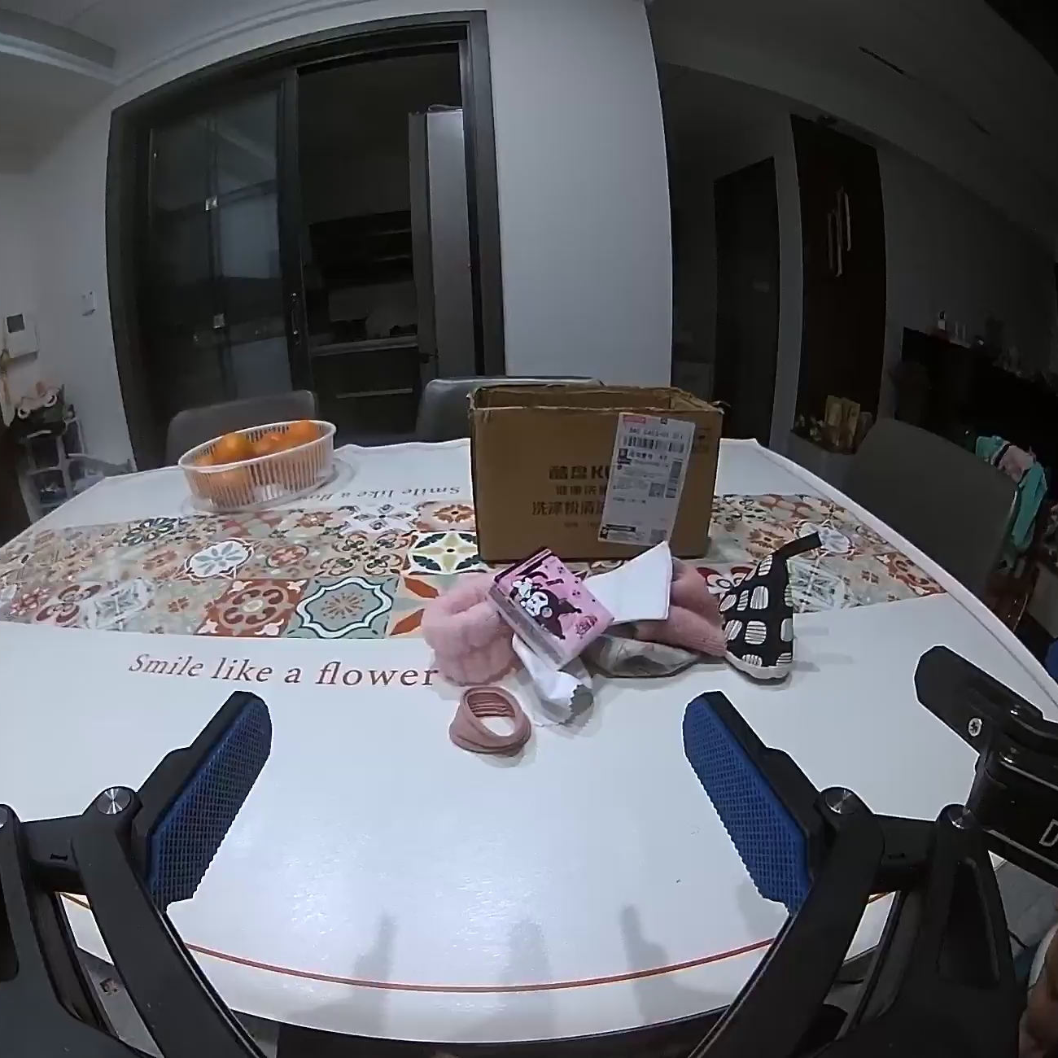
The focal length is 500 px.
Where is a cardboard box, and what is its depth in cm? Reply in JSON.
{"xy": [544, 442], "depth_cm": 42.1}
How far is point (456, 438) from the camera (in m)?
0.919
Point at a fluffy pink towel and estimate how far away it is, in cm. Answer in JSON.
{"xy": [466, 633], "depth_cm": 31.4}
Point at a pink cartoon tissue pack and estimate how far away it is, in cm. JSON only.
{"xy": [553, 611], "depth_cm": 30.7}
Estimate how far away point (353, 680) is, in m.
0.340
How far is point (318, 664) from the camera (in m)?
0.358
